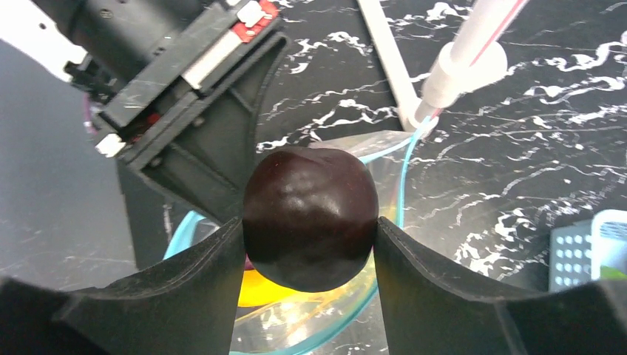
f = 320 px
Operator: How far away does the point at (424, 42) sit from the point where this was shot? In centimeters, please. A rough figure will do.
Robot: 45
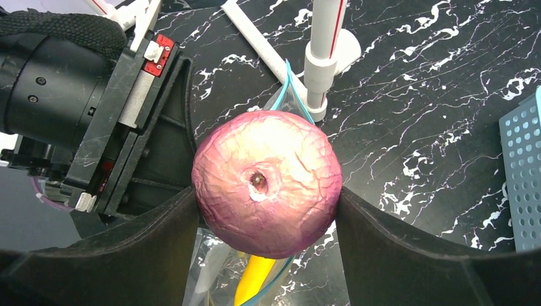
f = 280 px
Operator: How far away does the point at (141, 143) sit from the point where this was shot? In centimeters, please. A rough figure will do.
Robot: 15
